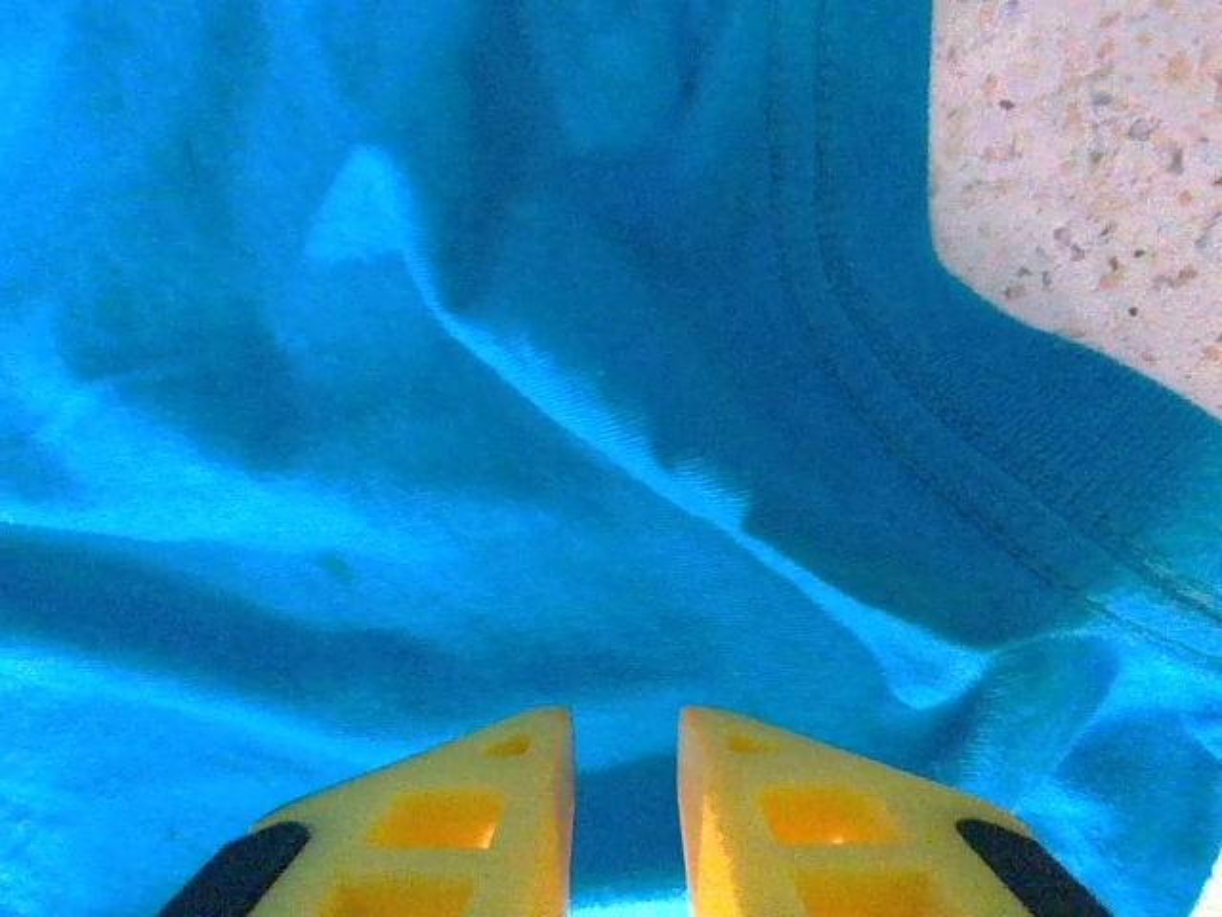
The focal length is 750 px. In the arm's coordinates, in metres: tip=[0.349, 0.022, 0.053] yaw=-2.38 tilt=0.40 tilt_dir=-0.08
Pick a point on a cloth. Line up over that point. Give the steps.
Cloth: pixel (298, 478)
Where the gripper would land: (684, 628)
Error right in the picture ~ -0.071 m
Error up in the picture ~ 0.025 m
Picture right, in the arm's axes = (cos(yaw), sin(yaw)) = (cos(-2.38), sin(-2.38)) = (-0.724, -0.690)
Picture up, in the arm's axes = (-sin(yaw), cos(yaw)) = (0.690, -0.724)
Move = error right * picture right + error up * picture up = -0.071 * (-0.724, -0.690) + 0.025 * (0.690, -0.724) = (0.069, 0.031) m
New position = tip + move = (0.349, 0.022) + (0.069, 0.031) = (0.418, 0.053) m
Length of the move = sqrt(0.069**2 + 0.031**2) = 0.076 m
Already lined up (within 0.02 m)? 0.076 >= 0.02, so no
